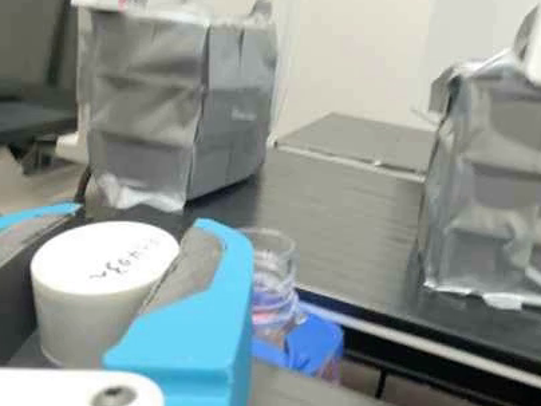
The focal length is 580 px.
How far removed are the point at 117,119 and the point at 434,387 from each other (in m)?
0.250

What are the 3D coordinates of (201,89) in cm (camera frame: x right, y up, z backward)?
(-4.2, 6.9, -35.4)

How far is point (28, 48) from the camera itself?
4.002ft

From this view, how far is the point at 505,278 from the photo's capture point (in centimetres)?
29.7

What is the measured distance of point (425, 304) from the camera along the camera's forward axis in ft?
0.946

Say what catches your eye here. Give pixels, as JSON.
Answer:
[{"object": "round white cap", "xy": [93, 284]}]

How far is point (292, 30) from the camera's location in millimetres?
321

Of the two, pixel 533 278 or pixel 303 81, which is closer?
pixel 533 278

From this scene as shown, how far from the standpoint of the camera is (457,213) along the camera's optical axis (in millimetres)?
293

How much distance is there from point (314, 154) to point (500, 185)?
0.294 metres

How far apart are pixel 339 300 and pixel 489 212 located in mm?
89

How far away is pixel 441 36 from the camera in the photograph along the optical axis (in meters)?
0.582

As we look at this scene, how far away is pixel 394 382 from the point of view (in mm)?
277

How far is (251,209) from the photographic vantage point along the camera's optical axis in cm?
39.1

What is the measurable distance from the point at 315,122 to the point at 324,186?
0.270 m

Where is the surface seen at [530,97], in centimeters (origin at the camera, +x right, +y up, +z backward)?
(12.3, 5.0, -26.9)

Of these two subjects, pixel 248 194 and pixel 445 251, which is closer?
pixel 445 251

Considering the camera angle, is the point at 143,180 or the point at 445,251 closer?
the point at 445,251
